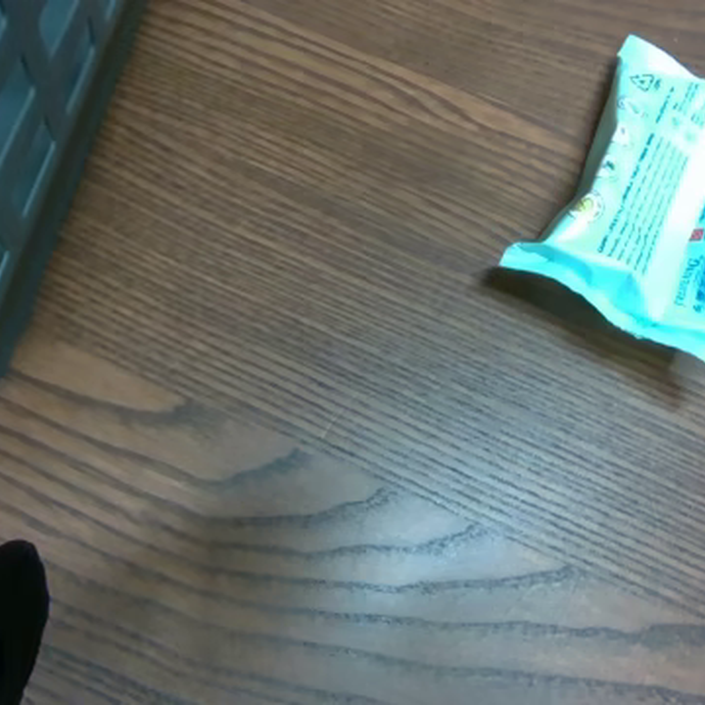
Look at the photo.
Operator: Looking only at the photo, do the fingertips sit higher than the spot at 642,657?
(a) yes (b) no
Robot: (a) yes
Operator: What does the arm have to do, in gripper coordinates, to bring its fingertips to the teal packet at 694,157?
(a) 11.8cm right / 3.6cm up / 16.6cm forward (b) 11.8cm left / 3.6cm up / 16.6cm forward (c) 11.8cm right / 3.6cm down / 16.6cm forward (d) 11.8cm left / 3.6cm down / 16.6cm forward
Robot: (a) 11.8cm right / 3.6cm up / 16.6cm forward
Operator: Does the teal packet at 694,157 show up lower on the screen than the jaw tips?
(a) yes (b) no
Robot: (b) no
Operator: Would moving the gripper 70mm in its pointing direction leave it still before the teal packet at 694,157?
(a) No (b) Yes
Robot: (b) Yes
